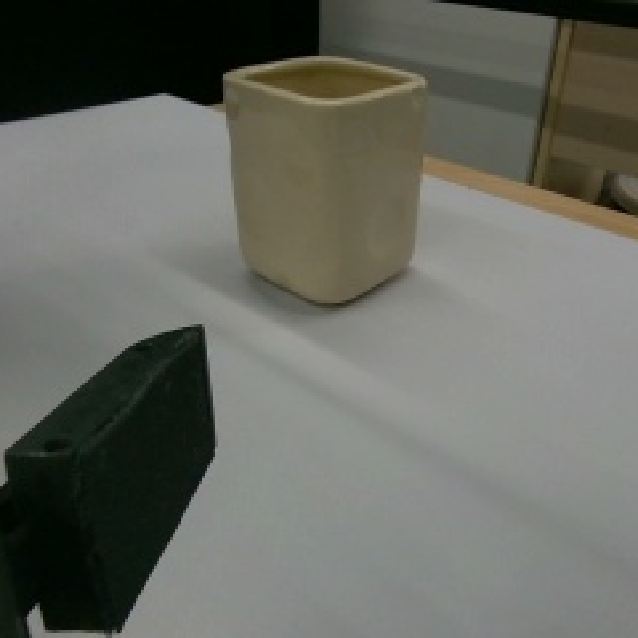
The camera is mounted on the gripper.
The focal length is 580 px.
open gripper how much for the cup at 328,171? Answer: ~9.6 cm.
